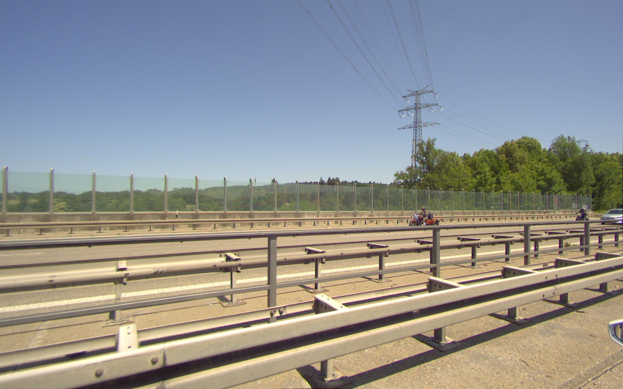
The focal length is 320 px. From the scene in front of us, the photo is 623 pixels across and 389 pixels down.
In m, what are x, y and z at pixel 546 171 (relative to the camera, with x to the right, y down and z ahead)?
(40.07, -4.18, 55.01)

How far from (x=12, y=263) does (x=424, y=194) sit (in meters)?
33.0

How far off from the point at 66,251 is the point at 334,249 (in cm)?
991

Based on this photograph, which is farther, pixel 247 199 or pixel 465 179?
pixel 465 179

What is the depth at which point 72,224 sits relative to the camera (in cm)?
1787

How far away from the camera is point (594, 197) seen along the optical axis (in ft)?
208

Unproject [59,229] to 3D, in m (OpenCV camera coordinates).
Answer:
(-14.75, 1.80, 18.54)

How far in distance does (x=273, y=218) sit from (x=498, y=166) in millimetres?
58010

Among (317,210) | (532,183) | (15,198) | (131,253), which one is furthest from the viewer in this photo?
(532,183)

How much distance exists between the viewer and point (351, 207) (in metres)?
29.6

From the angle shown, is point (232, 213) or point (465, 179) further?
point (465, 179)

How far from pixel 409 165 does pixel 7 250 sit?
64429 millimetres

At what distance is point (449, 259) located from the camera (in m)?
7.72

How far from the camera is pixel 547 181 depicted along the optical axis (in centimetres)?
5729

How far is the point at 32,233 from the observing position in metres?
17.1

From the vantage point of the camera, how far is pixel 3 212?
17364 millimetres

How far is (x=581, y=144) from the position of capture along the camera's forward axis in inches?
2245

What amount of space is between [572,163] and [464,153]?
24.1m

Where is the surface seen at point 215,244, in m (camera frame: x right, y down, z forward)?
(-3.76, 1.76, 12.27)

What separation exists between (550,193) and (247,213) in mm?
55403

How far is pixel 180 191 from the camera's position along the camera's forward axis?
72.0 ft

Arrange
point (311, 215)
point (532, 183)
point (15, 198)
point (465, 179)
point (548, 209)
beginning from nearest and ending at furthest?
1. point (15, 198)
2. point (311, 215)
3. point (548, 209)
4. point (532, 183)
5. point (465, 179)
